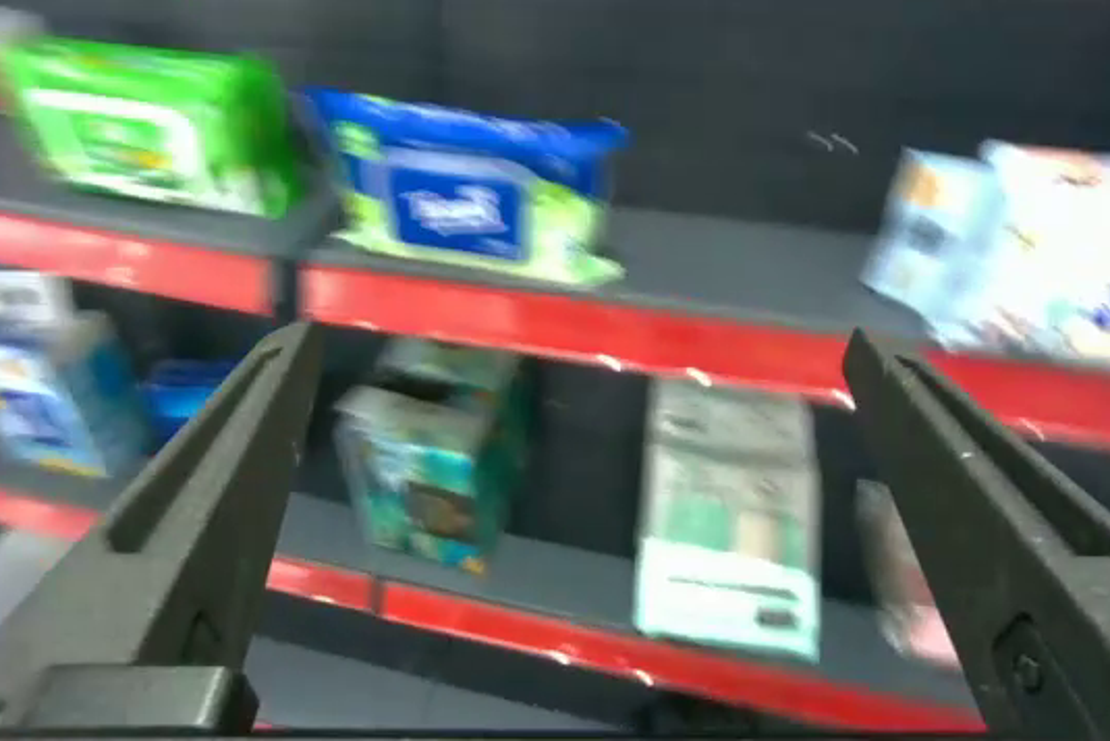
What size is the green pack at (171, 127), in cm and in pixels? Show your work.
True size ≈ 19.9 cm
Edge pixels: (18, 113), (286, 139)
Size in the image = sqrt((286 - 18)^2 + (139 - 113)^2) = 269 px
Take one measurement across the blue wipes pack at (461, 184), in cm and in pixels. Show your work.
True size ≈ 9.5 cm
Edge pixels: (453, 262), (470, 114)
Size in the image = sqrt((470 - 453)^2 + (262 - 114)^2) = 149 px
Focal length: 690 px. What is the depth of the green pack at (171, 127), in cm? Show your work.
Distance = focal length * true size / size in the image = 690 * 19.9 / 269 = 51.0 cm
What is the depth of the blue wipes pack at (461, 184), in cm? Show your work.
Distance = focal length * true size / size in the image = 690 * 9.5 / 149 = 44.0 cm
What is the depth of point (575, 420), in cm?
84.5
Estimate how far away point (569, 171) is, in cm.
40.6
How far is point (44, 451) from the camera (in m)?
0.804
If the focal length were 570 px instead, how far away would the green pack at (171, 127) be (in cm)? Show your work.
Distance = focal length * true size / size in the image = 570 * 19.9 / 269 = 42.2 cm
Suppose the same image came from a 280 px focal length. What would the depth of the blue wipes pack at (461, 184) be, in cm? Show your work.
Distance = focal length * true size / size in the image = 280 * 9.5 / 149 = 17.9 cm
